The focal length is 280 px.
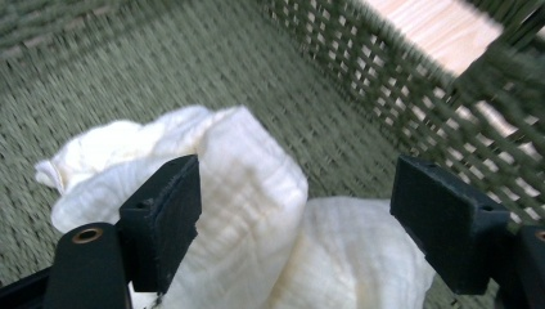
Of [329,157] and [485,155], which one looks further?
[329,157]

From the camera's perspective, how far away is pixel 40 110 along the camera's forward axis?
19.8cm

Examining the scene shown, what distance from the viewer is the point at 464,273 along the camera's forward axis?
0.069 meters

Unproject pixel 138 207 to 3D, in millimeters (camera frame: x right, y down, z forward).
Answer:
(-32, 13, 66)

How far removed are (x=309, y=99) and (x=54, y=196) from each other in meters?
0.177

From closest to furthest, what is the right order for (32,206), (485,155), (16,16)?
(485,155) → (32,206) → (16,16)

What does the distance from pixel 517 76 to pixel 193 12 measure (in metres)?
0.220

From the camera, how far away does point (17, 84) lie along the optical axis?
207 mm

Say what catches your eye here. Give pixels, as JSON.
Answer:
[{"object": "white cloth", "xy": [257, 213]}]

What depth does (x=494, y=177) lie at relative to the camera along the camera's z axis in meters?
0.131

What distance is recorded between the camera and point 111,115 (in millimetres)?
195

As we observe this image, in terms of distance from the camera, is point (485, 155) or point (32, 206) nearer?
point (485, 155)

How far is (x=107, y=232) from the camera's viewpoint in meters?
0.064

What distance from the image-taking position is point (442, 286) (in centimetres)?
15.2

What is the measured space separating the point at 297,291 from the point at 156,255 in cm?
9.7

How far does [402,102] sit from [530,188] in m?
0.067

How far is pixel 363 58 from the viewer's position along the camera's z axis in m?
0.158

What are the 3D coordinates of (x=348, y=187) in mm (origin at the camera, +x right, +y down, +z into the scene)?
(48, 21, 172)
